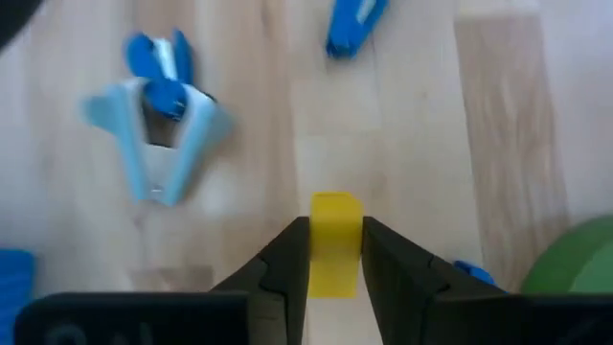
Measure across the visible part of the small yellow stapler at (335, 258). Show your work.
True span ≈ 3.7 cm
Endpoints: (334, 297), (337, 191)
Span in pixels = √((337 - 334)² + (297 - 191)²) = 106 px
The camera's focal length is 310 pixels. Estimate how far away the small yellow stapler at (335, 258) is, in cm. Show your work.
Distance = focal length · true span / span in pixels = 310 · 3.7 / 106 = 10.8 cm
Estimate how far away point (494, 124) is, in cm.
15.7
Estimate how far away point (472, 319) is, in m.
0.05
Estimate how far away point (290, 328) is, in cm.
6.3
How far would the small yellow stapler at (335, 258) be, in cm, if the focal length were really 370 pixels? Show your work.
Distance = focal length · true span / span in pixels = 370 · 3.7 / 106 = 12.9 cm
